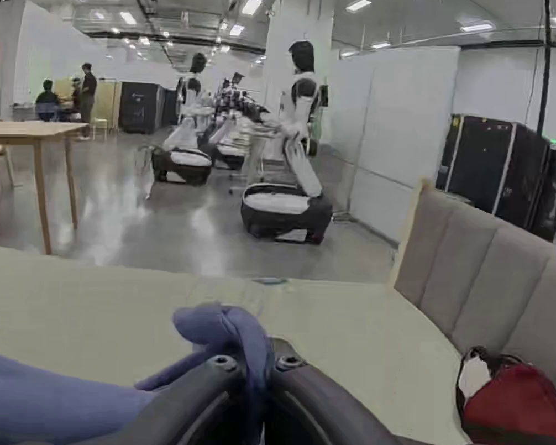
distance the point at (103, 336) and the point at (168, 314)
(Unit: m)
0.17 m
Guess how far the point at (450, 228) is from the lens. (Unit: m)
0.79 m
How much more distant than the point at (168, 314) is the point at (391, 238)? (Unit: m)
2.01 m
What distance is the point at (132, 156) from the camera at? (Unit: m)
4.82 m
What distance is there between the point at (132, 156) and the point at (450, 228)? (Unit: m)
5.10 m
Is the point at (21, 155) less than 1.8 m out from the lens?
No
Which is the far one, the point at (284, 144) or the point at (103, 336)?
The point at (284, 144)
Estimate the real-world distance between the point at (21, 155) and the point at (284, 144). (Unit: m)
4.38 m
